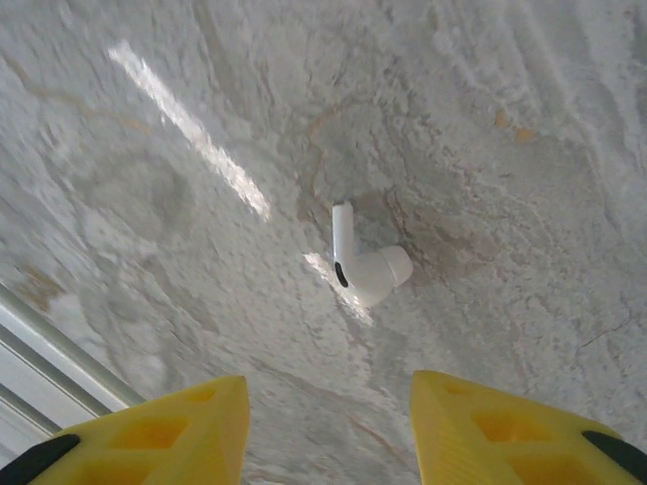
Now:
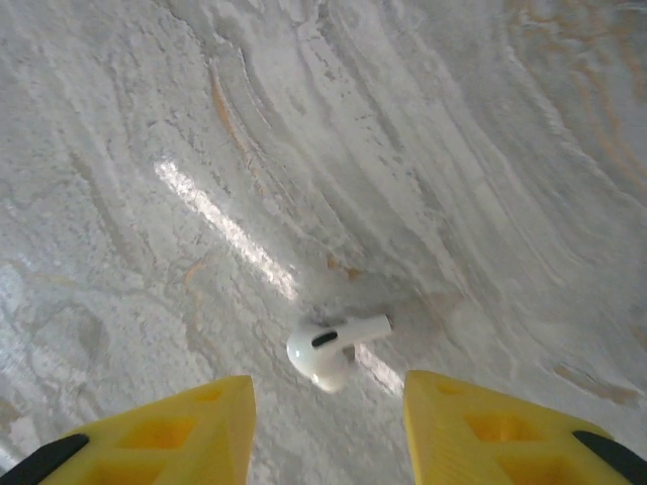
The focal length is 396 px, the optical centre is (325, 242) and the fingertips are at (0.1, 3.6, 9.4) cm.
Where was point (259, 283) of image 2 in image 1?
[405, 140]
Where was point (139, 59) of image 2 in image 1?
out of view
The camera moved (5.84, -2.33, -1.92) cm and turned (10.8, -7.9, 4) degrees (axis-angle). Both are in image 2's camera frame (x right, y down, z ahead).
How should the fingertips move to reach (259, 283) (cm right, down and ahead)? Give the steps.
Match in image 1: (405, 140)
Lens distortion: small
Corrected for the turn = (405, 140) rotated by (-10.8, 7.9, -4) degrees = (456, 207)
Disparity in x = 456 − 259 = 197 px
Pixels from centre = 456 − 325 = 131 px
Depth = (focal length × move right − pixels from centre × move ahead) / disparity = (396 × 5.84 − 131 × (-1.92)) / 197 = (2312.64 − (-251.52)) / 197 = 2564.16 / 197 = 13.0 cm
Right of the camera = (x − centre x) × depth / focal length = (259 − 325) × 13.0 / 396 = -2.2 cm
Down from the camera = (y − centre y) × depth / focal length = (283 − 242) × 13.0 / 396 = 1.3 cm
Offset = (right, down, depth) − fingertips = (-2.2, 1.3, 13.0) − (0.1, 3.6, 9.4) = (-2.3, -2.3, 3.6) cm
Between the fingers? no
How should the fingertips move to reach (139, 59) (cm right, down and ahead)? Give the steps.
Match in image 1: out of view, so can't triangulate
Estimated depth ≈ 12.1 cm
Right of the camera ≈ -5.8 cm
Down from the camera ≈ -5.7 cm
Offset = (right, down, depth) − fingertips = (-5.8, -5.7, 12.1) − (0.1, 3.6, 9.4) = (-5.9, -9.3, 2.7) cm
Between the fingers? no
